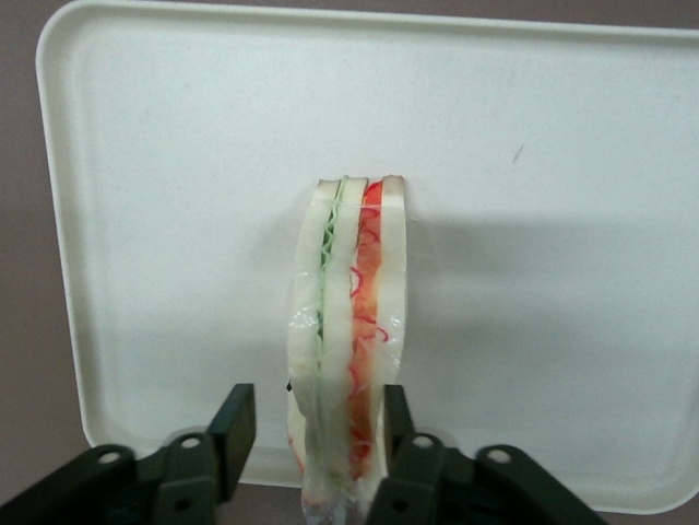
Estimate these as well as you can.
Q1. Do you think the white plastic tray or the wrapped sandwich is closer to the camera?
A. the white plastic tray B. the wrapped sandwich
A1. B

